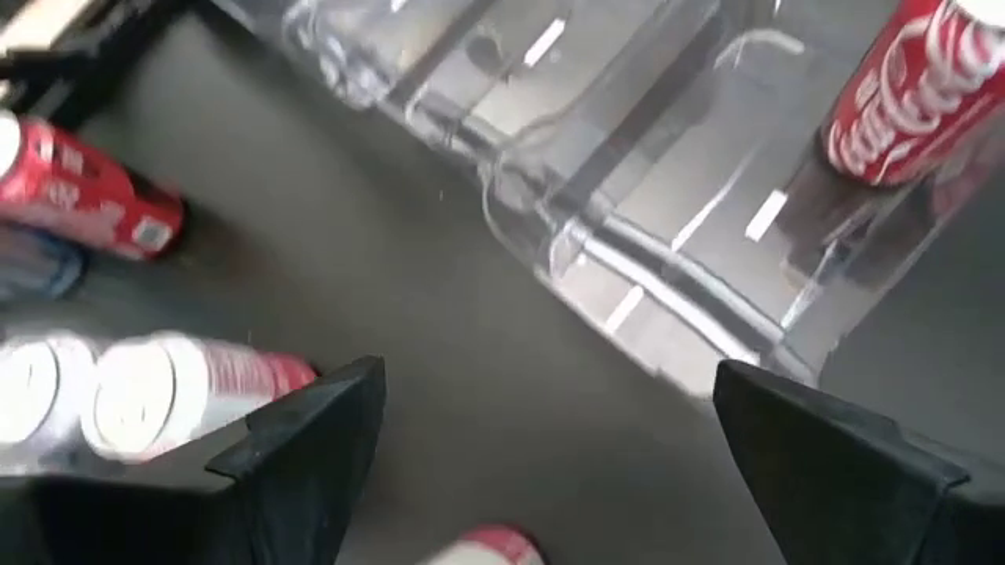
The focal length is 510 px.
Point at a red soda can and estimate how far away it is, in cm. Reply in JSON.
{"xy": [922, 94], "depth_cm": 22.5}
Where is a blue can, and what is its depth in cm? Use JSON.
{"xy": [40, 259], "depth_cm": 41.5}
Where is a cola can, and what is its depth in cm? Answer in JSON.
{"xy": [179, 383], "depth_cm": 25.6}
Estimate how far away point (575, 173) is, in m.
0.359
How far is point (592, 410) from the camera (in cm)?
31.6
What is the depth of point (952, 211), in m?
0.295
